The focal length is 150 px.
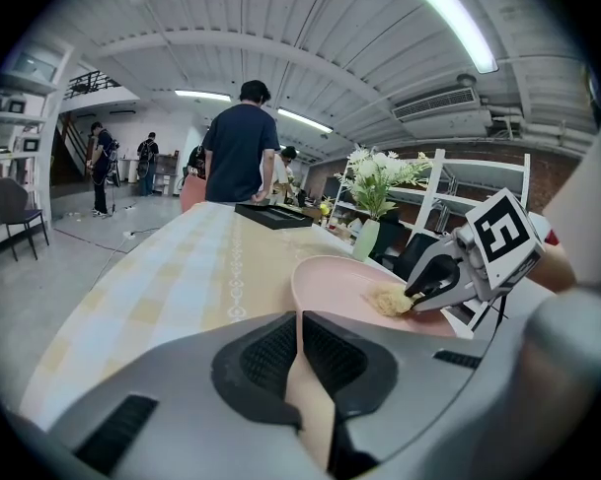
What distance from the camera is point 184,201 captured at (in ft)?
4.49

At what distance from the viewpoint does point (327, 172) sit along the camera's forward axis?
15.003 feet

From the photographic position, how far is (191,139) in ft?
11.51

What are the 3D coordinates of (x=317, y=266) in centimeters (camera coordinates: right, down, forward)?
(3.0, 4.7, 26.1)

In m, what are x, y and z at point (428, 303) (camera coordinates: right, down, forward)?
(0.180, 0.089, 0.163)

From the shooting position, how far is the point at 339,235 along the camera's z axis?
1407mm

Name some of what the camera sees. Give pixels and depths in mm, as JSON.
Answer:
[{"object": "sponge", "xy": [389, 302], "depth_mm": 198}, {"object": "table", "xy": [185, 274], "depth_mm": 166}]

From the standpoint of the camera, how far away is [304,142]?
4456mm

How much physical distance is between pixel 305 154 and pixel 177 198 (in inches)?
174.80

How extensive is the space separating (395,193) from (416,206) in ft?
1.41

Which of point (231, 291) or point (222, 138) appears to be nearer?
point (231, 291)

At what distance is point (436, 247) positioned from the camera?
0.585 feet

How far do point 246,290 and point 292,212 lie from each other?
63.4 centimetres

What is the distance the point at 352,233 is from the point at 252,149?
6.925ft

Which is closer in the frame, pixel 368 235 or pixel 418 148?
pixel 368 235

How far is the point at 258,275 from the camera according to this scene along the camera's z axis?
0.725 feet

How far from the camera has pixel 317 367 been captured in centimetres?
8.2

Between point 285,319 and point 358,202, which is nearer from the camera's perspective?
point 285,319
